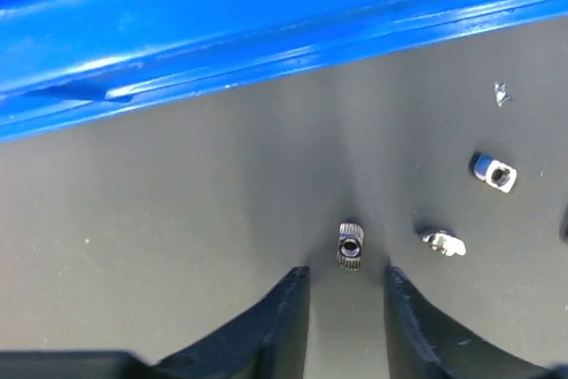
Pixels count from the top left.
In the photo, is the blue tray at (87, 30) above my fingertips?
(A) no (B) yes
B
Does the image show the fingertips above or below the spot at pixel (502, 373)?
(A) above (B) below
A
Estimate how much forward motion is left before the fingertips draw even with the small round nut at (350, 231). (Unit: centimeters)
1.1 cm
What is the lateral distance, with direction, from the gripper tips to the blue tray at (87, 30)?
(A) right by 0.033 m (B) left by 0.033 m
B
